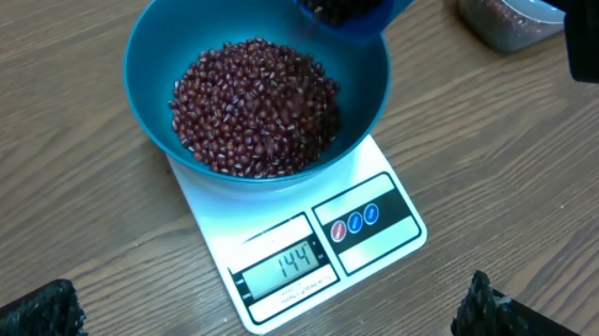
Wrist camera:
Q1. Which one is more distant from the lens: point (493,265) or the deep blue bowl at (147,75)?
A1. Point (493,265), by depth.

